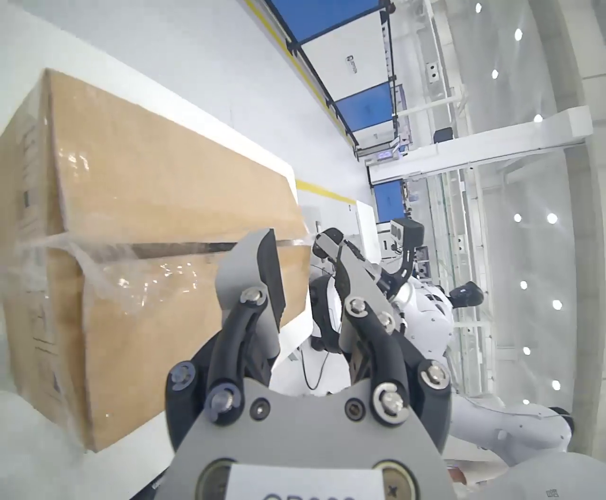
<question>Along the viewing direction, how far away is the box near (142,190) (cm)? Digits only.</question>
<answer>15</answer>
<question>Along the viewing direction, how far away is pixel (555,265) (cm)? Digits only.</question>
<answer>596</answer>
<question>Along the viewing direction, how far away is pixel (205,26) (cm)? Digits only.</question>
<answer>129</answer>
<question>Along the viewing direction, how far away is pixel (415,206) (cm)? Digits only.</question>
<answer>863</answer>
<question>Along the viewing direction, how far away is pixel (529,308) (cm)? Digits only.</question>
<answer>680</answer>
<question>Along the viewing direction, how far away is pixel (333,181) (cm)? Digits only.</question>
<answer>347</answer>
